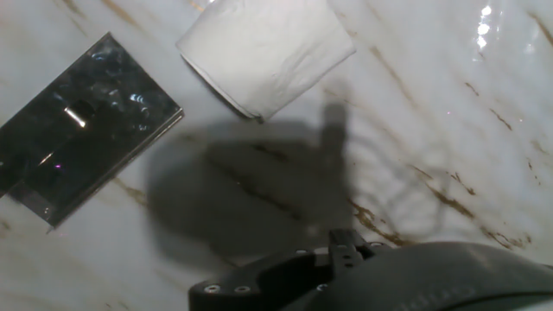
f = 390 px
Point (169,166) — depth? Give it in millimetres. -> Its depth is about 407 mm.
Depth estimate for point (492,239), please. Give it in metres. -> The depth is 0.479 m.
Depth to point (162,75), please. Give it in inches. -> Depth: 15.1 in.
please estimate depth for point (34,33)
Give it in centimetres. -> Point (34,33) sits about 35.9 cm away.
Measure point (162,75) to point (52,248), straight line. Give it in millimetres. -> ~217 mm
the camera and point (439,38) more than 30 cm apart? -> Yes.
